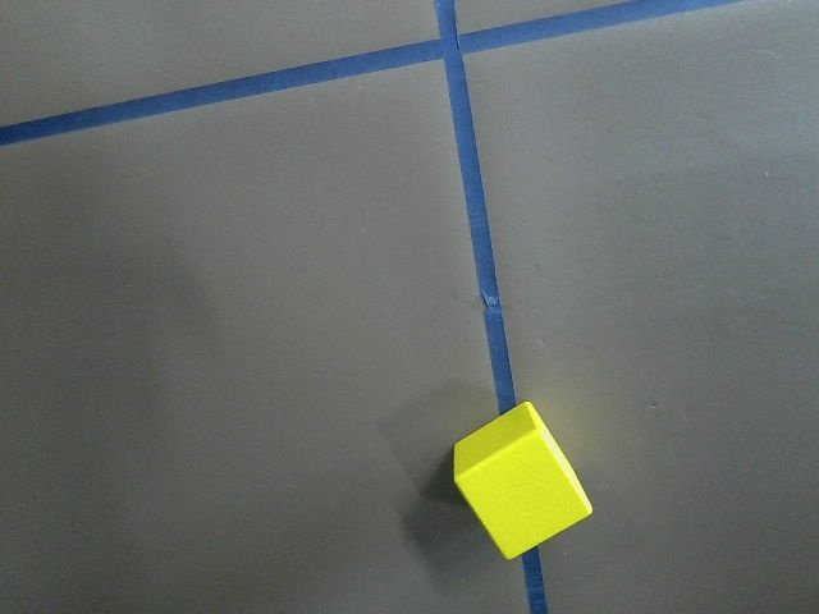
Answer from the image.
What distance is the yellow block from the camera at?
(1) 15cm
(2) 8cm
(3) 28cm
(3) 28cm
The yellow block — how wide is it in reality?
(1) 14cm
(2) 5cm
(3) 8cm
(2) 5cm
